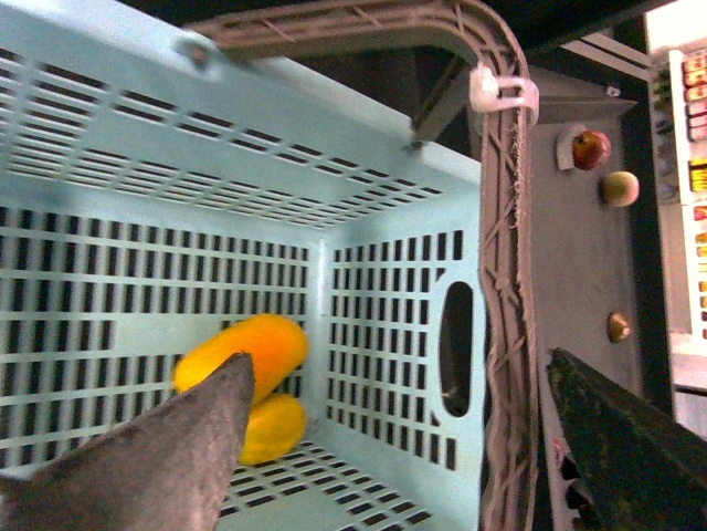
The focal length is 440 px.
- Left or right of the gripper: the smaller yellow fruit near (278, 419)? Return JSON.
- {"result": "left"}
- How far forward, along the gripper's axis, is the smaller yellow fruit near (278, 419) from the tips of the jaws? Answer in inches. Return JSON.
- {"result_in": 7.1}
